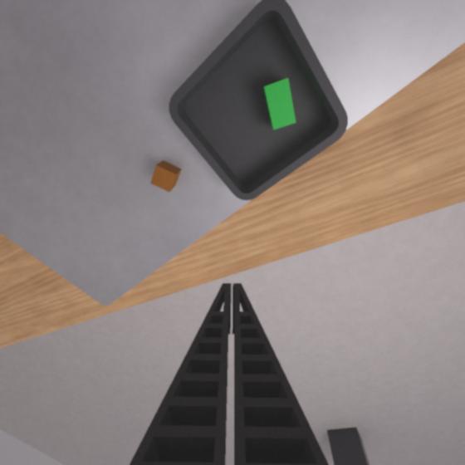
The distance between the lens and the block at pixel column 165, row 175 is 9.6 inches.
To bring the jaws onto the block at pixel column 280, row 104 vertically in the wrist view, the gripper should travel 4.1 inches up.
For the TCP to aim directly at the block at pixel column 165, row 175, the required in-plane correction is 2.7 inches left and 1.6 inches up.
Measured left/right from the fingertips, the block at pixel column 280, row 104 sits 1.5 inches right.
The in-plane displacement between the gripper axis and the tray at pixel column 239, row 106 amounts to 0.2 inches right and 4.1 inches up.
